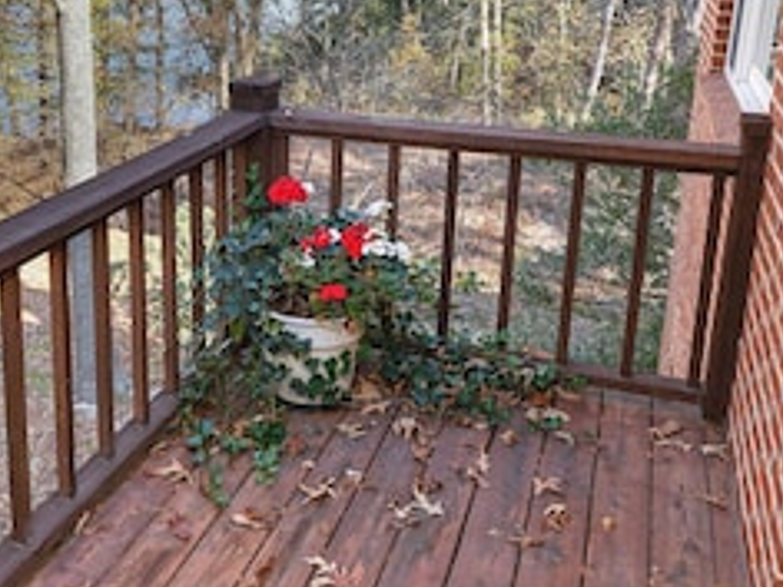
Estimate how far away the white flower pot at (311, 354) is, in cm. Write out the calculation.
Edge pixels: (316, 317), (316, 407)
Actual size ≈ 26.4 cm
Size in pixels = 407 − 317 = 90 px
Focal length ≈ 1000 px
Depth = focal length × actual size ÷ size in pixels = 1000 × 26.4 ÷ 90 = 293.3 cm
